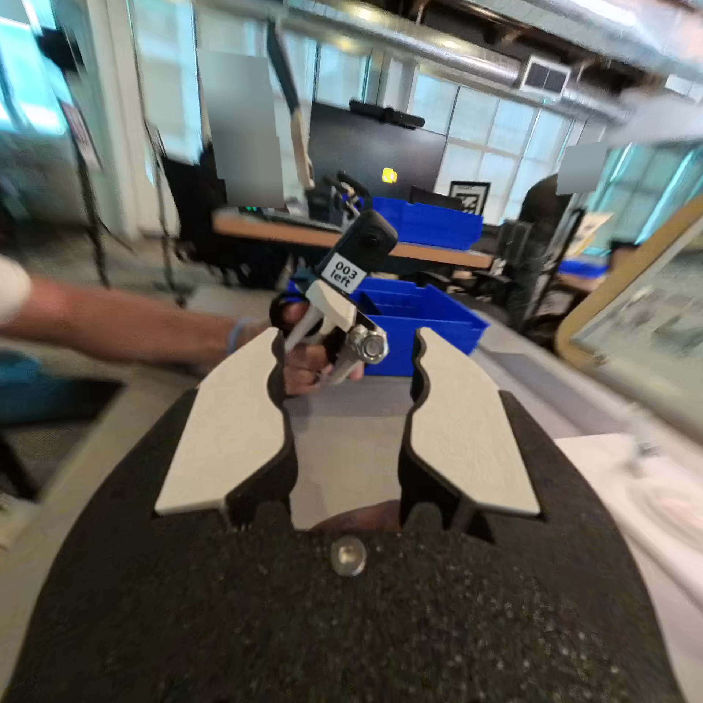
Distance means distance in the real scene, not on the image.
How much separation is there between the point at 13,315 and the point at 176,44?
206.21 inches

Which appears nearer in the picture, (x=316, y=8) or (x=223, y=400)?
(x=223, y=400)

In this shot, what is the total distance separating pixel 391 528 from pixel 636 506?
0.928 feet

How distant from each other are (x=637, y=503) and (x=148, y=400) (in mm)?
534

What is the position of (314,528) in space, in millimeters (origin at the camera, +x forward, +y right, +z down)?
(228, -28, 137)

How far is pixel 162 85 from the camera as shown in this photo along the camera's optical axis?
372.9 cm

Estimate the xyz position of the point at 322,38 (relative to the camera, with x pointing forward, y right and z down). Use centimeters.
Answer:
(375.6, -37.1, -397.9)

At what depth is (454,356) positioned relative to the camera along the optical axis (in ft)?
0.345

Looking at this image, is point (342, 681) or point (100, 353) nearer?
point (342, 681)

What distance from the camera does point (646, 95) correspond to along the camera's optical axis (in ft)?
14.066

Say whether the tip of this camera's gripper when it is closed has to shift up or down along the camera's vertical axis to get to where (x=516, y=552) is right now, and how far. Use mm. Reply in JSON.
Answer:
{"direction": "down", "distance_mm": 46}

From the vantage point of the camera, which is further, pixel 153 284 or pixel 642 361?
pixel 153 284

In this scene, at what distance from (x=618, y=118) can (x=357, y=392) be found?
6.791 meters

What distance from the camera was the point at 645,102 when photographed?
169.71 inches

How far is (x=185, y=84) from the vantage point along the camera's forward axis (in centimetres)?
377.8

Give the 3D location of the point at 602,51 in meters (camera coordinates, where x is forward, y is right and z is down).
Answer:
(3.035, 2.582, -3.087)

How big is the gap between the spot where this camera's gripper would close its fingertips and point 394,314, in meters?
0.489

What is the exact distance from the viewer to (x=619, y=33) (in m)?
2.760

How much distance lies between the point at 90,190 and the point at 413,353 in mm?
2302

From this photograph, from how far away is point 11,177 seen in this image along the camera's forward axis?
3.032 meters

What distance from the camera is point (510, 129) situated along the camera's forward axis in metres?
4.910

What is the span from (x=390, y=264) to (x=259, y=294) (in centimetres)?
37.2

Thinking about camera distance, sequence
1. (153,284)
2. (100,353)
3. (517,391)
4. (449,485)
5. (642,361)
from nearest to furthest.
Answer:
(449,485) → (642,361) → (100,353) → (517,391) → (153,284)

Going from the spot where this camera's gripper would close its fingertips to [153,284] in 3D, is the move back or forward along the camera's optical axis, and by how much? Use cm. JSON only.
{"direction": "forward", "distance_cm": 250.1}

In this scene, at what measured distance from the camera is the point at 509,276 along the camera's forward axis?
8.440ft

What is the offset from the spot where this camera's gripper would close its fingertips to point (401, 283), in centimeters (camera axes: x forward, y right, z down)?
(45.2, 10.2, -12.7)

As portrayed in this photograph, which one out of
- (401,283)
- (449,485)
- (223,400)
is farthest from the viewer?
(401,283)
